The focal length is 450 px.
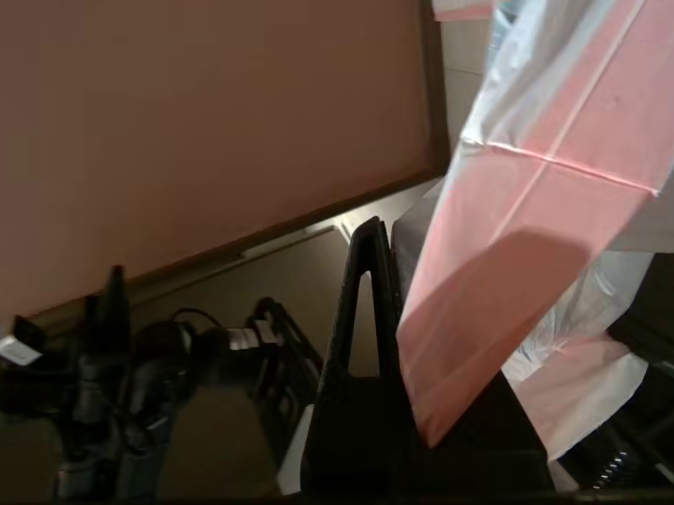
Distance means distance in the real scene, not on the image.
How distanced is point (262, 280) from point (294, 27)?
816mm

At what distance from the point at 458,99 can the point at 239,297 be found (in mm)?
827

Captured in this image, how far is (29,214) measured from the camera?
572 mm

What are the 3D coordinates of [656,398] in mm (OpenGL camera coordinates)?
(310, -142, -427)

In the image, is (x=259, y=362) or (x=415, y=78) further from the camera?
(x=415, y=78)

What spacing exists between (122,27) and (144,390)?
42.5 centimetres

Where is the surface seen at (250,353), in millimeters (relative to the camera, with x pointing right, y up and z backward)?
(-109, -128, -586)

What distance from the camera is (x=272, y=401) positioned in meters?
0.59

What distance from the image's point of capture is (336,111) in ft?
2.35

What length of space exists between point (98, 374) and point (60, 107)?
31.6cm

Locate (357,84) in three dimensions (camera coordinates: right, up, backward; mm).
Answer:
(33, 262, -712)

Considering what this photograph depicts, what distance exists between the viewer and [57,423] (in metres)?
0.51

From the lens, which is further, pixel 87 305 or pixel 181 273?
pixel 181 273

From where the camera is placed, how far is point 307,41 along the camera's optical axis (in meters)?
0.65

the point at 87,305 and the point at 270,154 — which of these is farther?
the point at 270,154

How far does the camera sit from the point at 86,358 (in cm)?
48.4

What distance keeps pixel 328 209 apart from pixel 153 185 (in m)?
0.28

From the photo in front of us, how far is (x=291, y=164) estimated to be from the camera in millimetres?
714

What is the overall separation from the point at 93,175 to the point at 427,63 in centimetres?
52.5

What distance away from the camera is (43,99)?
1.781ft

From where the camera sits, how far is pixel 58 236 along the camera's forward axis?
0.59 metres
